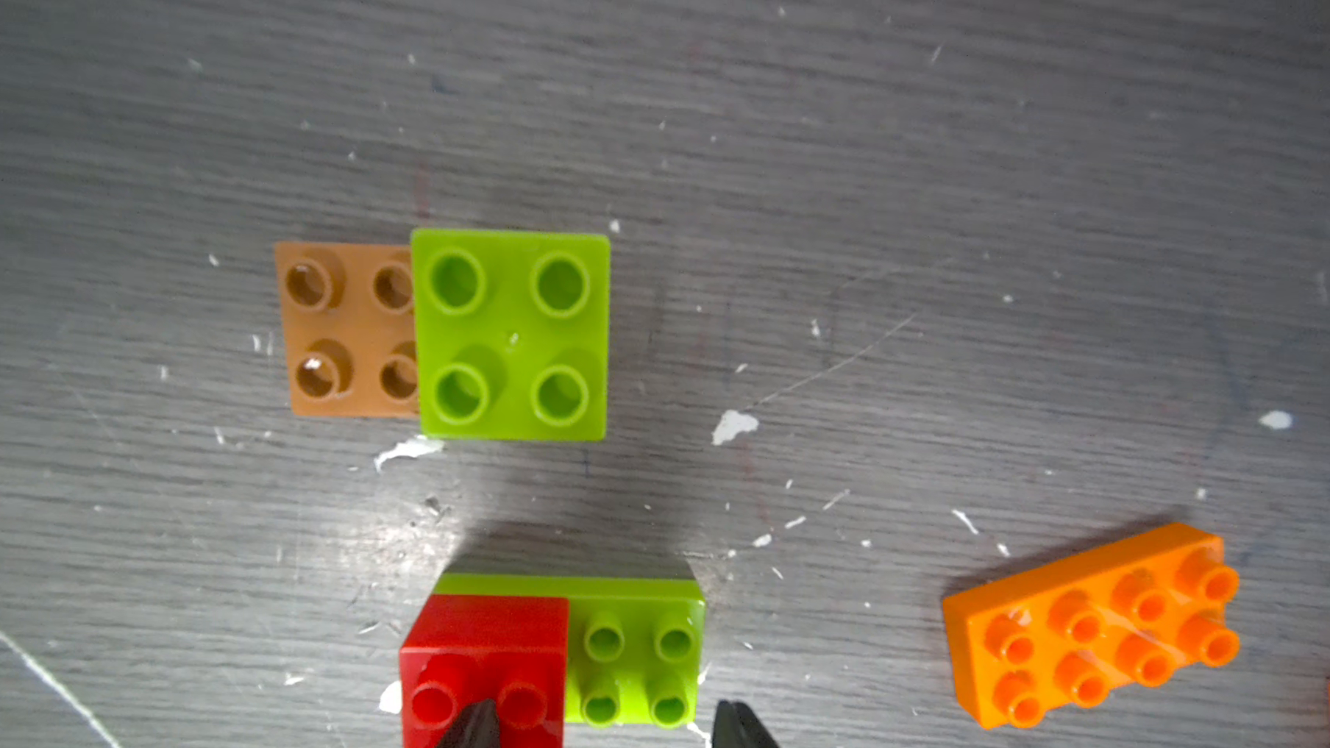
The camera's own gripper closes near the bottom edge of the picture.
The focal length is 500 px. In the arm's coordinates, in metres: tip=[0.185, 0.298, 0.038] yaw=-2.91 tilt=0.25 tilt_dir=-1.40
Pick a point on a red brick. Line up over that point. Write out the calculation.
Red brick: at (484, 670)
Spot straight below the gripper: (624, 670)
Error right in the picture ≈ -0.026 m
Error up in the picture ≈ 0.010 m
Picture right, in the arm's axes = (cos(yaw), sin(yaw)) = (cos(-2.91), sin(-2.91)) = (-0.973, -0.230)
Picture up, in the arm's axes = (-sin(yaw), cos(yaw)) = (0.230, -0.973)
Move = error right * picture right + error up * picture up = -0.026 * (-0.973, -0.230) + 0.010 * (0.230, -0.973) = (0.028, -0.004) m
Target = tip + move = (0.185, 0.298) + (0.028, -0.004) = (0.213, 0.294) m
Length of the move = sqrt(0.028^2 + (-0.004)^2) = 0.028 m
Lined up before moving (within 0.02 m)? 0.028 >= 0.02, so no
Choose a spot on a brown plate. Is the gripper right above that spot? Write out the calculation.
Brown plate: at (343, 330)
Spot straight below the gripper: (624, 670)
Error right in the picture ≈ -0.054 m
Error up in the picture ≈ 0.068 m
Picture right, in the arm's axes = (cos(yaw), sin(yaw)) = (cos(-2.91), sin(-2.91)) = (-0.973, -0.230)
Picture up, in the arm's axes = (-sin(yaw), cos(yaw)) = (0.230, -0.973)
Move = error right * picture right + error up * picture up = -0.054 * (-0.973, -0.230) + 0.068 * (0.230, -0.973) = (0.068, -0.054) m
Target = tip + move = (0.185, 0.298) + (0.068, -0.054) = (0.253, 0.244) m
Length of the move = sqrt(0.068^2 + (-0.054)^2) = 0.087 m
Lined up (within 0.02 m)? 0.087 >= 0.02, so no
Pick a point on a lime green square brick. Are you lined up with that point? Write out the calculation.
Lime green square brick: at (510, 335)
Spot straight below the gripper: (624, 670)
Error right in the picture ≈ -0.018 m
Error up in the picture ≈ 0.068 m
Picture right, in the arm's axes = (cos(yaw), sin(yaw)) = (cos(-2.91), sin(-2.91)) = (-0.973, -0.230)
Picture up, in the arm's axes = (-sin(yaw), cos(yaw)) = (0.230, -0.973)
Move = error right * picture right + error up * picture up = -0.018 * (-0.973, -0.230) + 0.068 * (0.230, -0.973) = (0.033, -0.062) m
Target = tip + move = (0.185, 0.298) + (0.033, -0.062) = (0.218, 0.236) m
Length of the move = sqrt(0.033^2 + (-0.062)^2) = 0.070 m
Lined up (within 0.02 m)? 0.070 >= 0.02, so no
